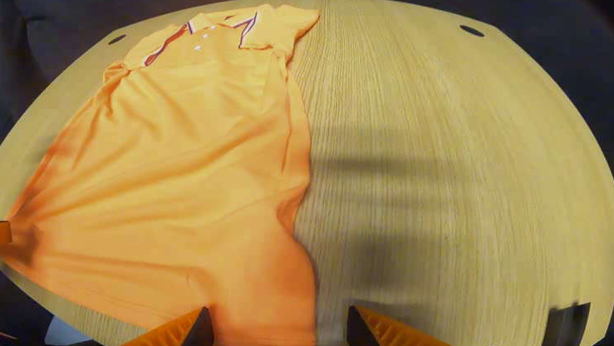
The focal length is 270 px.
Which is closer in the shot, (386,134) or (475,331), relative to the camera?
(475,331)

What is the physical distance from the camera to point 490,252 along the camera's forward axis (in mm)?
151

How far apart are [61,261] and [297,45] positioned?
37.7 centimetres

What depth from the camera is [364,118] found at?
0.742ft

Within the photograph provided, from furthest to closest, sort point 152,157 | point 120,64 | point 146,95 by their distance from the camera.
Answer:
point 120,64
point 146,95
point 152,157

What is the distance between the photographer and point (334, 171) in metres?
0.19

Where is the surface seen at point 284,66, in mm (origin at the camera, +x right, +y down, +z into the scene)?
(-21, -132, 271)

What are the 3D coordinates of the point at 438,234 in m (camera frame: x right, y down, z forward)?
(0.091, 0.044, 0.162)

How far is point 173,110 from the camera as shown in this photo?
0.779ft

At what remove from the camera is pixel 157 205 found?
0.573 feet

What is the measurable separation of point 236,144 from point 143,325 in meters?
0.17

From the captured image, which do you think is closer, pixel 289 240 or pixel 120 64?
pixel 289 240

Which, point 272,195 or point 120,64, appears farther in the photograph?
point 120,64

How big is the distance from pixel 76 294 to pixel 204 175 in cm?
15.8

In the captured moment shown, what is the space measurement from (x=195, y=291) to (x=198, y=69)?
278 mm

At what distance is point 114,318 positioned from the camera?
0.12 meters

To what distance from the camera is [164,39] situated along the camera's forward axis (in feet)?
1.21

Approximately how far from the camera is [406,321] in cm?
12.9

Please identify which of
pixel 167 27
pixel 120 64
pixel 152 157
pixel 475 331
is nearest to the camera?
pixel 475 331

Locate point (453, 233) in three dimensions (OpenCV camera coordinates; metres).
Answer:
(0.103, 0.043, 0.162)

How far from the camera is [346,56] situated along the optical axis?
29.4 centimetres

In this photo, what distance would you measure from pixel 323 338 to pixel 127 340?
13.4 centimetres

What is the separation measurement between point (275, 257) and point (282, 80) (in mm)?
195
